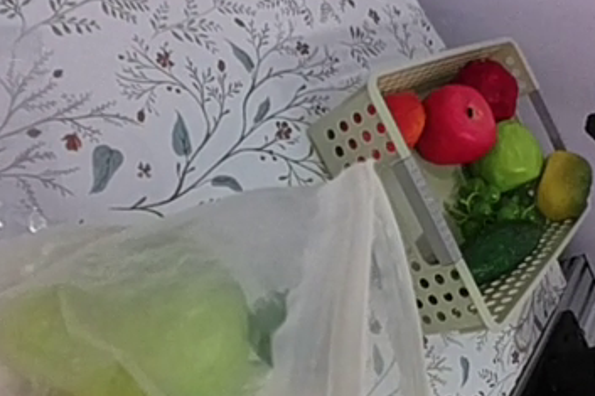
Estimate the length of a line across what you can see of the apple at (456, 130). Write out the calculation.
Actual size ≈ 7.3 cm
Edge pixels: (456, 85), (456, 164)
Size in pixels = 164 - 85 = 79 px
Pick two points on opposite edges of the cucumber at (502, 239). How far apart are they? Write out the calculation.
Actual size ≈ 4.3 cm
Edge pixels: (494, 224), (517, 266)
Size in pixels = sqrt((517 - 494)^2 + (266 - 224)^2) = 48 px
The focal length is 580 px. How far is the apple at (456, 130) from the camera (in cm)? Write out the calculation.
Distance = focal length * actual size / size in pixels = 580 * 7.3 / 79 = 53.6 cm
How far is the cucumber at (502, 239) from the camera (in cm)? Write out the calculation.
Distance = focal length * actual size / size in pixels = 580 * 4.3 / 48 = 52.0 cm
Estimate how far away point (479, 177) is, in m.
0.545
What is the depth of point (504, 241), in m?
0.501
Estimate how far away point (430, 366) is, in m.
0.473
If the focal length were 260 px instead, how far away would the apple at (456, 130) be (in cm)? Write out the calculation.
Distance = focal length * actual size / size in pixels = 260 * 7.3 / 79 = 24.0 cm
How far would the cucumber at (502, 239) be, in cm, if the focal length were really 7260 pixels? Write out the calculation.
Distance = focal length * actual size / size in pixels = 7260 * 4.3 / 48 = 650.4 cm
